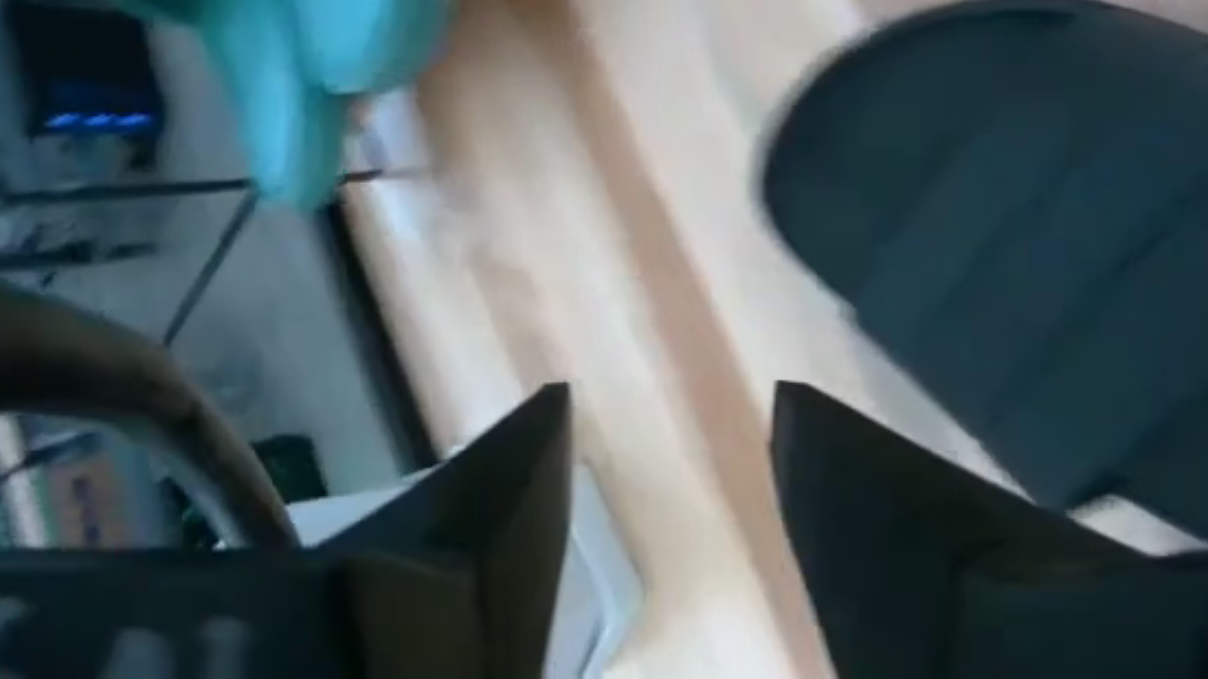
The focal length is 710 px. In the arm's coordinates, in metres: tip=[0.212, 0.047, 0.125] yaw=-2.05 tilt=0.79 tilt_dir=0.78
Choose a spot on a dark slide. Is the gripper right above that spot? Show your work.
Dark slide: pixel (1037, 172)
Spot straight below the gripper: (908, 333)
Offset right in the picture ≈ 0.025 m
Offset up in the picture ≈ 0.038 m
Picture right, in the arm's axes = (cos(yaw), sin(yaw)) = (cos(-2.05), sin(-2.05)) = (-0.461, -0.887)
Picture up, in the arm's axes = (-sin(yaw), cos(yaw)) = (0.887, -0.461)
Move = offset right × picture right + offset up × picture up = 0.025 × (-0.461, -0.887) + 0.038 × (0.887, -0.461) = (0.022, -0.040) m
Target = tip + move = (0.212, 0.047) + (0.022, -0.040) = (0.234, 0.007) m
Length of the move = √(0.022² + (-0.040)²) = 0.046 m
Lined up (within 0.02 m)? 0.046 ≥ 0.02, so no
